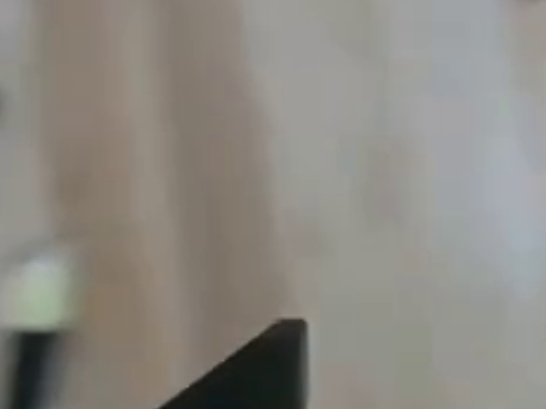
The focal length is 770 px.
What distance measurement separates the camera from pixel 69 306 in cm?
28.6

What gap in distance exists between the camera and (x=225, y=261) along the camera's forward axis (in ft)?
0.913

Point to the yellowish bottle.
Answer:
[31, 327]

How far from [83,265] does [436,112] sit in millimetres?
139

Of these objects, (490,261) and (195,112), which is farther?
(195,112)

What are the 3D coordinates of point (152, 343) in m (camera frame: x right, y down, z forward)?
(-0.042, 0.050, 0.280)

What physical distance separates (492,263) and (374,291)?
42 millimetres

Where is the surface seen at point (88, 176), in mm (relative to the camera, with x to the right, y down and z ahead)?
(-66, -10, 291)

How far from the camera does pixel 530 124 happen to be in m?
0.263

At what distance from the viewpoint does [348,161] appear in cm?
27.4

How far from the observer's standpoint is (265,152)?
0.280 m

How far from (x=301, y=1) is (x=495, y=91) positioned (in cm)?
7.8

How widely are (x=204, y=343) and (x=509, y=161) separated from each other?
126mm

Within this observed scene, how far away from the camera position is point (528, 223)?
26.0 cm

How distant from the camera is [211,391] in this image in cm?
8.2

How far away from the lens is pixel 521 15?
0.879ft

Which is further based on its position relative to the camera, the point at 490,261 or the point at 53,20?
the point at 53,20
